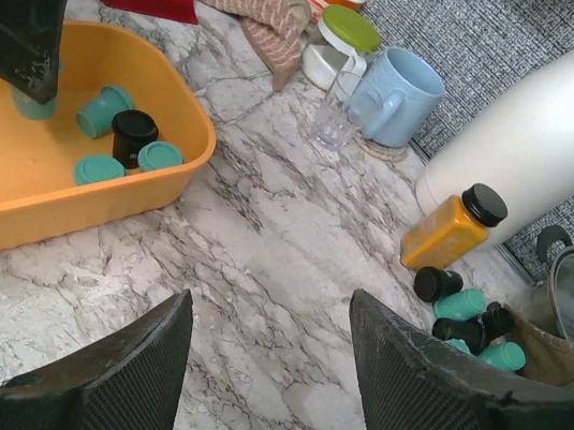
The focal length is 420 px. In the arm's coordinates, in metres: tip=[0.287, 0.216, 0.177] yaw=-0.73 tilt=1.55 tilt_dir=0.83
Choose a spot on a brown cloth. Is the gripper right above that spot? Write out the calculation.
Brown cloth: pixel (562, 364)
Where the gripper would land: (160, 428)
Error right in the picture ≈ 0.317 m
Error up in the picture ≈ 0.072 m
Picture right, in the arm's axes = (cos(yaw), sin(yaw)) = (cos(-0.73), sin(-0.73)) = (0.745, -0.667)
Picture up, in the arm's axes = (-sin(yaw), cos(yaw)) = (0.667, 0.745)
Move = error right × picture right + error up × picture up = 0.317 × (0.745, -0.667) + 0.072 × (0.667, 0.745) = (0.284, -0.158) m
Goal = tip + move = (0.287, 0.216) + (0.284, -0.158) = (0.571, 0.058) m
Distance to move = √(0.284² + (-0.158)²) = 0.325 m
Lined up (within 0.02 m)? 0.325 ≥ 0.02, so no
